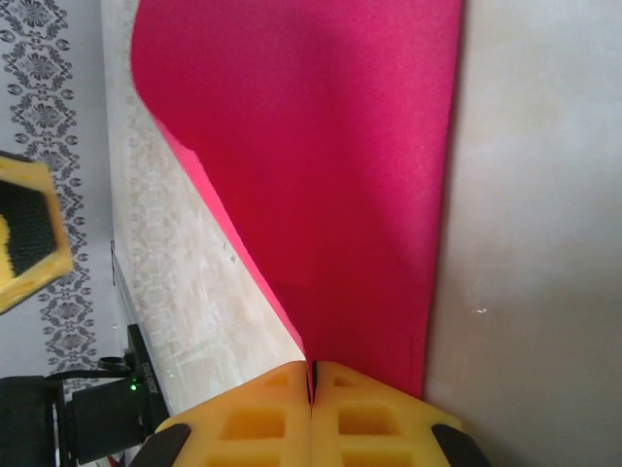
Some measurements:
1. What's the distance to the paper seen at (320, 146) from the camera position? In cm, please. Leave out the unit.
8
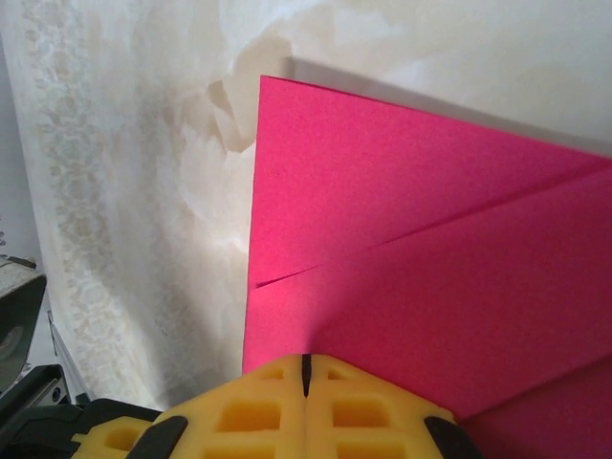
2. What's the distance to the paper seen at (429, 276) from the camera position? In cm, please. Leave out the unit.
6
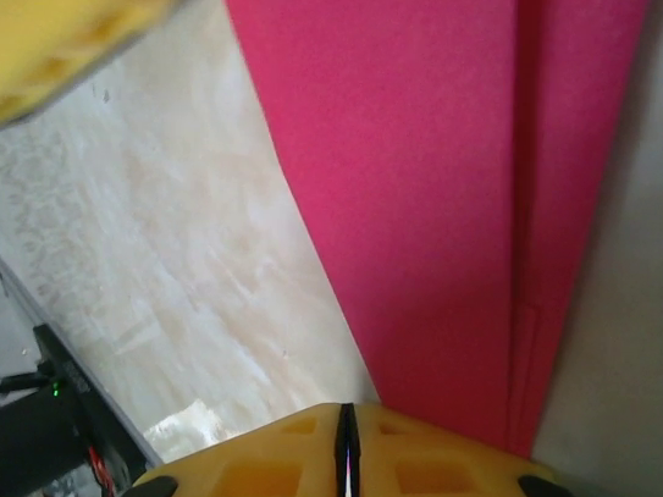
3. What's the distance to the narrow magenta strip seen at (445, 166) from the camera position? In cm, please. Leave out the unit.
6
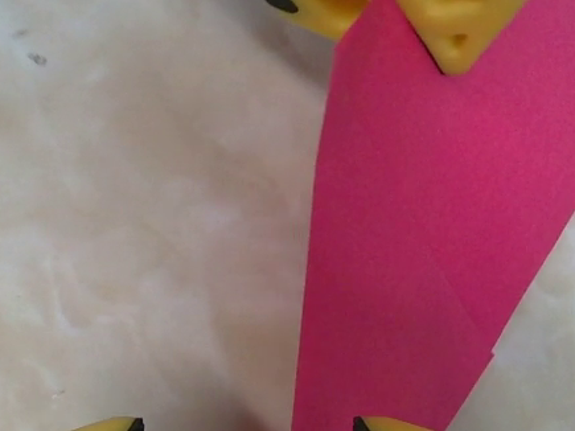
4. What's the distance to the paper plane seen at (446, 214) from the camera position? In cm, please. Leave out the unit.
12
